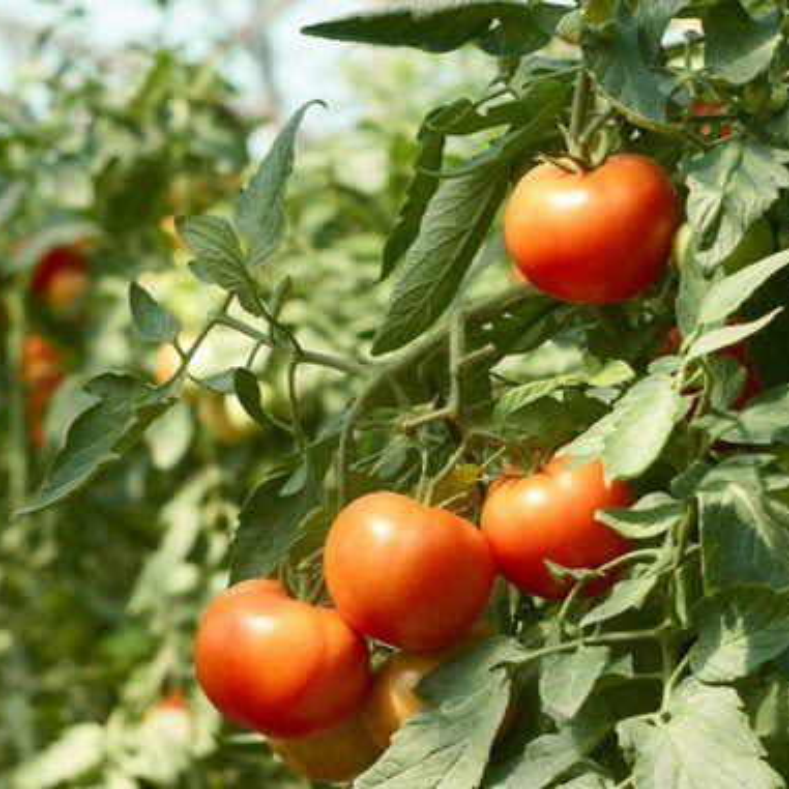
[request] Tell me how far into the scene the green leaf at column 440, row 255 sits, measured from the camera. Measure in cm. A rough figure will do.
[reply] Roughly 98 cm from the viewpoint.
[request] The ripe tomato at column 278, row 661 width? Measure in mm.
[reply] About 76 mm, judging by the image.
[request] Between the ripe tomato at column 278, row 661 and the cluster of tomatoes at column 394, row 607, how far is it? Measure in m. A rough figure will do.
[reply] It comes to 0.06 m.
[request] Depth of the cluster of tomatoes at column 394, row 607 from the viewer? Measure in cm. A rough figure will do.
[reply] Depth: 92 cm.
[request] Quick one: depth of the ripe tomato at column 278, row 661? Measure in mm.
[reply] 936 mm or so.
